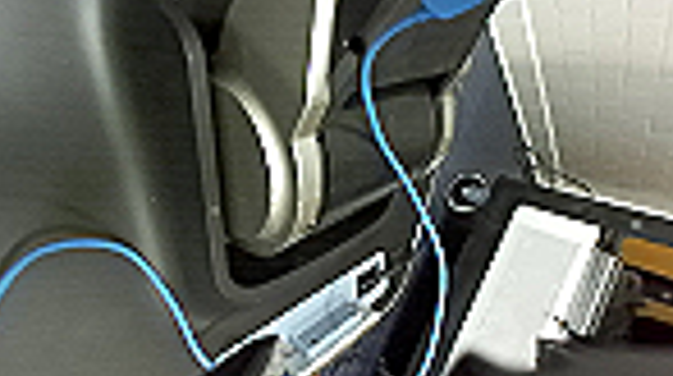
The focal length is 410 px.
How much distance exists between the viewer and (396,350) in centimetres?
128.7

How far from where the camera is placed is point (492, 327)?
1.119 meters

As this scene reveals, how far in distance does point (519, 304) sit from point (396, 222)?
2.680ft

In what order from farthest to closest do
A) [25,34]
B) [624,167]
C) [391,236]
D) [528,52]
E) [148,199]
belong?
[624,167], [528,52], [391,236], [148,199], [25,34]

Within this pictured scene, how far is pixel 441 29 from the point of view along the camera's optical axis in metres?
0.230

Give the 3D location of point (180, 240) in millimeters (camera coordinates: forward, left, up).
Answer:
(260, 99, -34)

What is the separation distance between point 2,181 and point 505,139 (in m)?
1.659

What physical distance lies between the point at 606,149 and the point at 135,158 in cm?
177.7

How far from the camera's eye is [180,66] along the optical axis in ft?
0.714

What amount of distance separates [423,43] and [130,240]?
20.8 centimetres

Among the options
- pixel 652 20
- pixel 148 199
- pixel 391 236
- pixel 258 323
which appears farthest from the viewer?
pixel 652 20

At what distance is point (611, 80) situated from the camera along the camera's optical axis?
1247 millimetres

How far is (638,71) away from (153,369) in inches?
55.13

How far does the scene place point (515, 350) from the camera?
1071 millimetres

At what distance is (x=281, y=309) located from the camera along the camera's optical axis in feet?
1.153

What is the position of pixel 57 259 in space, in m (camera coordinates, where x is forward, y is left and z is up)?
(0.219, 0.152, -0.039)

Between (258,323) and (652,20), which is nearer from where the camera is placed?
(258,323)

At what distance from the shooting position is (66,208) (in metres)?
0.220

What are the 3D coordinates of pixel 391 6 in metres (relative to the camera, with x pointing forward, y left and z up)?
(0.178, -0.023, 0.078)

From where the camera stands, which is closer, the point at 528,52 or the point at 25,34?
the point at 25,34

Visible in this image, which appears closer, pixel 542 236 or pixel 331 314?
pixel 331 314

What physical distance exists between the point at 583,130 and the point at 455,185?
589 mm

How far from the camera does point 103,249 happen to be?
0.776ft
